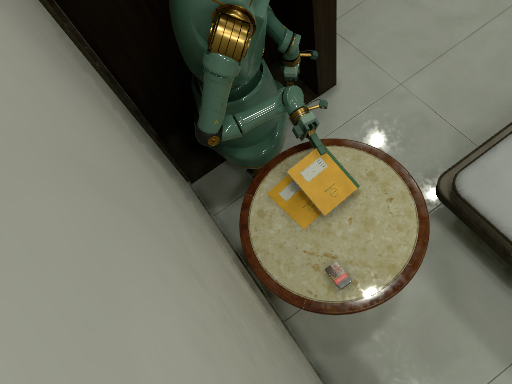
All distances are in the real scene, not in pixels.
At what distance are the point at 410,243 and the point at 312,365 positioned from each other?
2.149ft

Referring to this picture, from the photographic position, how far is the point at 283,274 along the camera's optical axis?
1.16 meters

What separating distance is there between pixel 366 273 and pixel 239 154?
2.593 ft

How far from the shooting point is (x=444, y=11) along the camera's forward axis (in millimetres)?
2093

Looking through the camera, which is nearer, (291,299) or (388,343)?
(291,299)

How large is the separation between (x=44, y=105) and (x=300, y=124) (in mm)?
921

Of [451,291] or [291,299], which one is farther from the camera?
[451,291]

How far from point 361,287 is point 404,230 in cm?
22.2

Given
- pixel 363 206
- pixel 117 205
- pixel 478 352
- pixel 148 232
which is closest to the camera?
pixel 117 205

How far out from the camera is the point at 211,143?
1.19 meters

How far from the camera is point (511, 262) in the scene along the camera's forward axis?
50.51 inches

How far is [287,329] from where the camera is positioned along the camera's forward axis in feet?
4.97

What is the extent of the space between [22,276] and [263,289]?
1.55 meters

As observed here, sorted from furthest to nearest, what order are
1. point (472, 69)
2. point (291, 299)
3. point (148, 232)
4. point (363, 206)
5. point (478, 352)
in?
point (472, 69)
point (478, 352)
point (363, 206)
point (291, 299)
point (148, 232)

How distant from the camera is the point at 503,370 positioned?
1359 mm

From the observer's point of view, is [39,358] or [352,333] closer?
[39,358]

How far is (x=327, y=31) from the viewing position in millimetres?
1668

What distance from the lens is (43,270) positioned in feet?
0.54

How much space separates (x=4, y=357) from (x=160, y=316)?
15.5cm

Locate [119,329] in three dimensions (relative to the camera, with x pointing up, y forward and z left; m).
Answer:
(-0.072, 0.196, 0.071)

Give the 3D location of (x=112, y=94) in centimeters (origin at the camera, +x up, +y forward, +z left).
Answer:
(30.4, 116.5, 44.7)

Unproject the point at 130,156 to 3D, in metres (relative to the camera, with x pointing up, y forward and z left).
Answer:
(0.061, 0.645, 0.217)

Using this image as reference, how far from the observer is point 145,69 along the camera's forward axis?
1703 mm
